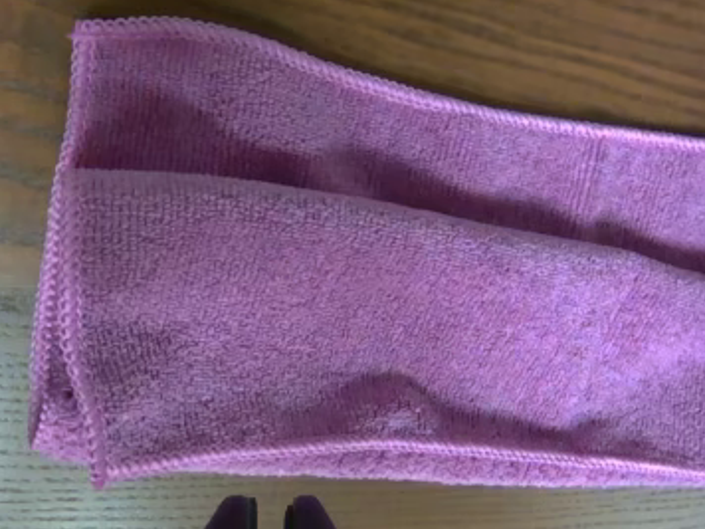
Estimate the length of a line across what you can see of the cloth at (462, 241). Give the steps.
Real size ≈ 12.1 cm
Opposite edges: (462, 481), (463, 103)
Size in pixels = sqrt((463 - 462)^2 + (481 - 103)^2) = 378 px
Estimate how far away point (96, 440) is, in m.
0.165
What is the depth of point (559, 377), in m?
0.216
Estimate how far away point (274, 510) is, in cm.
21.8
